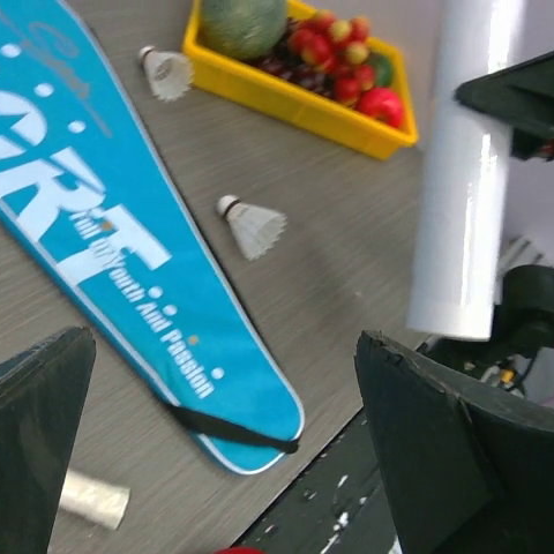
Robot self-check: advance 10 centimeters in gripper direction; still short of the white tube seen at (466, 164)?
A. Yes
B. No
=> A
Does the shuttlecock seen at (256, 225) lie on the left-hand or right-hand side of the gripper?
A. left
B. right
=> B
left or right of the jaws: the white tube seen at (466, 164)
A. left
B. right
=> B
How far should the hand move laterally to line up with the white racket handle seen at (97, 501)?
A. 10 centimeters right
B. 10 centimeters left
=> B
